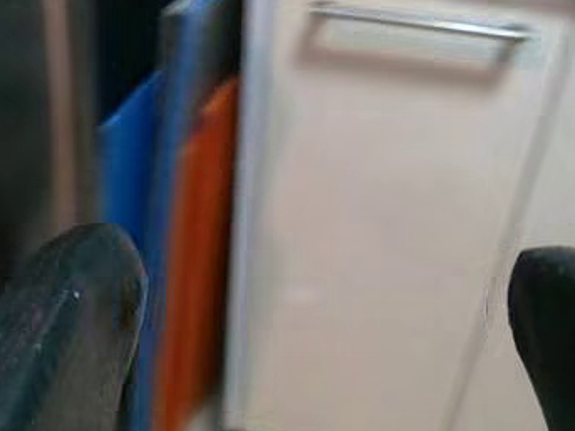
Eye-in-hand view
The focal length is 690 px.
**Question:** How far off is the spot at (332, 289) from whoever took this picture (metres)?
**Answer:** It's roughly 0.84 metres from the lens.

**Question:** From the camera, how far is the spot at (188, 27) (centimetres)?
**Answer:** It's about 58 centimetres away.

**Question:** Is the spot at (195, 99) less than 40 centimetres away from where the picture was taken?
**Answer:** No.

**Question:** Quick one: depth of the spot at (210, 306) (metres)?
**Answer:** Roughly 0.90 metres from the viewpoint.

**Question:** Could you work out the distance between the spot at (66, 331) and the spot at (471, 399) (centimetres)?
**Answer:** It's about 88 centimetres.

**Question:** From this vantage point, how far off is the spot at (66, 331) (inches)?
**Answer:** That's 3 inches.

